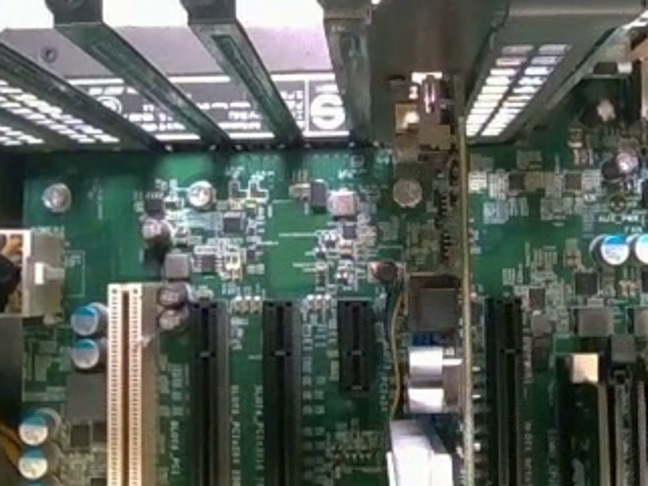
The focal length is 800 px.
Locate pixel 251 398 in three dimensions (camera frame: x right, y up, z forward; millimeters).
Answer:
(-20, -44, 225)

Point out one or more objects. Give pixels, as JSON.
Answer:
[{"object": "gpu", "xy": [424, 363]}]

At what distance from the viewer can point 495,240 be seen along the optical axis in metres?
0.222

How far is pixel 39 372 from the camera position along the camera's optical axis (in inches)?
9.02

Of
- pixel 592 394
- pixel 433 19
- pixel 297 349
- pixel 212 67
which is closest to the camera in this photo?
pixel 433 19

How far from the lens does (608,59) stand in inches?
7.72

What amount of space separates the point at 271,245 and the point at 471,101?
3.26 inches

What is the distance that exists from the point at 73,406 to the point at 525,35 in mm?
164

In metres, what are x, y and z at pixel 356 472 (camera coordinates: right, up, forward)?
(0.009, -0.064, 0.222)

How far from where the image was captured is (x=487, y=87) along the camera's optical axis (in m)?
0.158

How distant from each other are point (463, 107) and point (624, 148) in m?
0.076

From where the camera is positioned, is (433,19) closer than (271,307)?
Yes

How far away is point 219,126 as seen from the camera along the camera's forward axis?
0.671 ft

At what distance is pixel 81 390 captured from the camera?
22.5 centimetres

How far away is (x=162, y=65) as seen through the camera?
0.483ft

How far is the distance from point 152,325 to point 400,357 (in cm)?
6.9

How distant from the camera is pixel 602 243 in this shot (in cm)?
21.4

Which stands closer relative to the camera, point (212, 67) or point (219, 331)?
point (212, 67)
